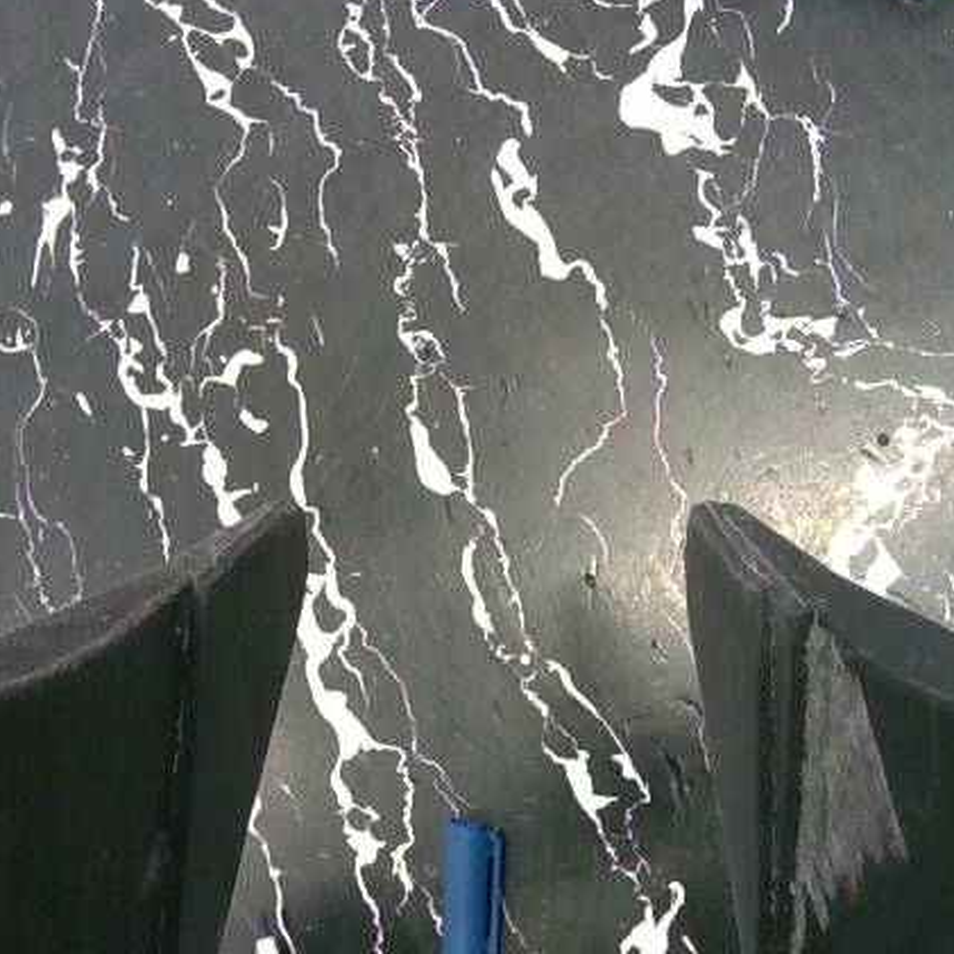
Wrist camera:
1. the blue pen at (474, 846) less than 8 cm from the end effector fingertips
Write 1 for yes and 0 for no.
0
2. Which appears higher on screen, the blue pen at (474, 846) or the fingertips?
the fingertips
